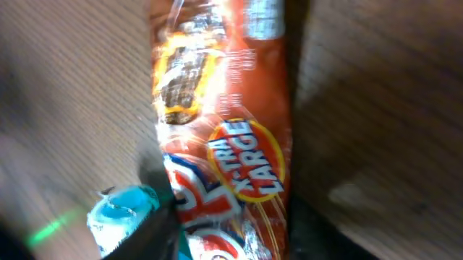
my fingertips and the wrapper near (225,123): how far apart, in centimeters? 4.4
